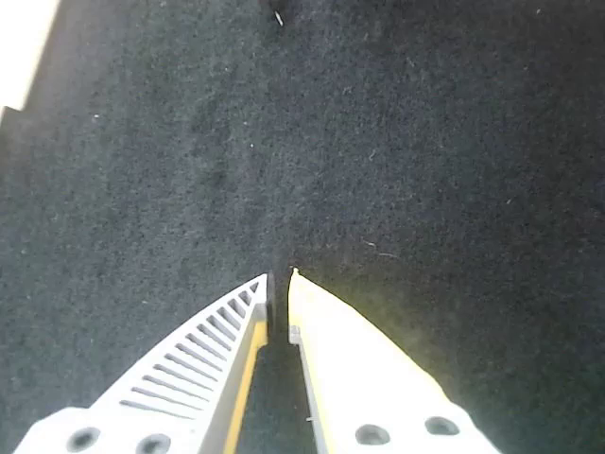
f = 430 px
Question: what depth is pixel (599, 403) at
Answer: 12.8 centimeters

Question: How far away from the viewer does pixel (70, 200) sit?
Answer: 14.2 centimeters

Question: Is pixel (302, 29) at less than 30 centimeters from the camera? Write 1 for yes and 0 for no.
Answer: 1

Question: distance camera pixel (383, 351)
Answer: 9.1 centimeters

